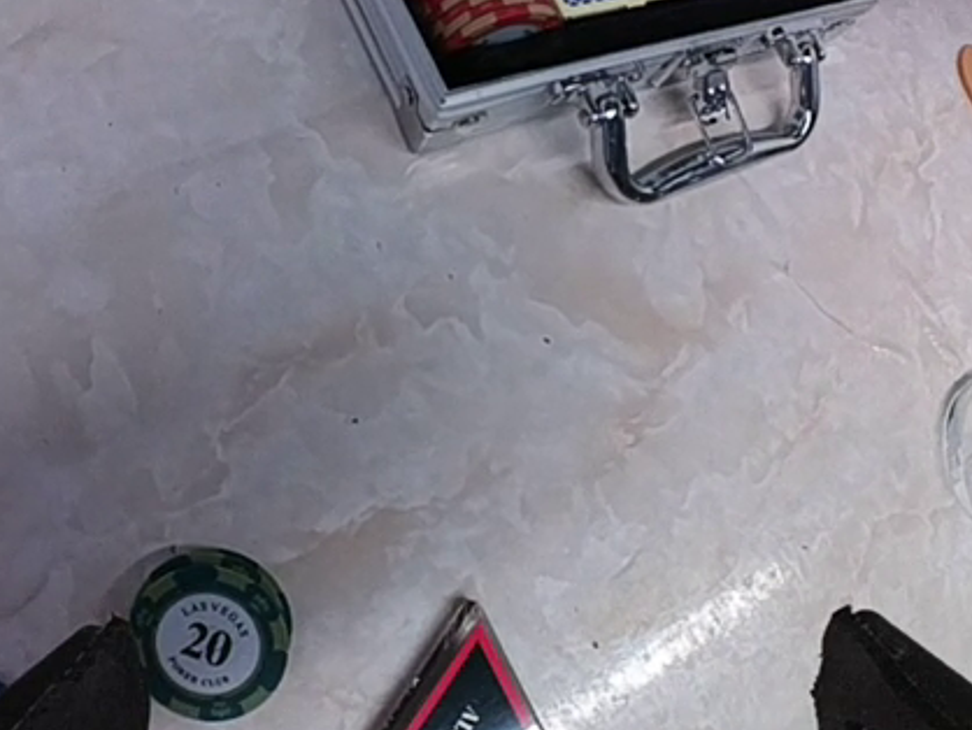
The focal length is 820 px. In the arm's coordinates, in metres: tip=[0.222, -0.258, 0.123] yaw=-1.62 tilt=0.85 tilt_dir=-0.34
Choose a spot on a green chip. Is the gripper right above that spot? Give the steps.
Green chip: at (210, 617)
Going straight down, the gripper lands at: (335, 612)
Offset right in the image ~ -0.032 m
Offset up in the image ~ -0.002 m
Image right, in the arm's axes = (cos(yaw), sin(yaw)) = (cos(-1.62), sin(-1.62)) = (-0.049, -0.999)
Image up, in the arm's axes = (-sin(yaw), cos(yaw)) = (0.999, -0.049)
Move = offset right * image right + offset up * image up = -0.032 * (-0.049, -0.999) + (-0.002) * (0.999, -0.049) = (0.000, 0.032) m
Goal = tip + move = (0.222, -0.258) + (0.000, 0.032) = (0.222, -0.226) m
Length of the move = sqrt(0.000**2 + 0.032**2) = 0.032 m
Lined up (within 0.02 m)? 0.032 >= 0.02, so no
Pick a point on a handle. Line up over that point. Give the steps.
Handle: at (705, 161)
Going straight down, the gripper lands at: (335, 612)
Offset right in the image ~ 0.118 m
Offset up in the image ~ 0.139 m
Image right, in the arm's axes = (cos(yaw), sin(yaw)) = (cos(-1.62), sin(-1.62)) = (-0.049, -0.999)
Image up, in the arm's axes = (-sin(yaw), cos(yaw)) = (0.999, -0.049)
Move = offset right * image right + offset up * image up = 0.118 * (-0.049, -0.999) + 0.139 * (0.999, -0.049) = (0.133, -0.125) m
Goal = tip + move = (0.222, -0.258) + (0.133, -0.125) = (0.355, -0.383) m
Length of the move = sqrt(0.133**2 + (-0.125)**2) = 0.183 m
Lined up before the move (within 0.02 m)? 0.183 >= 0.02, so no
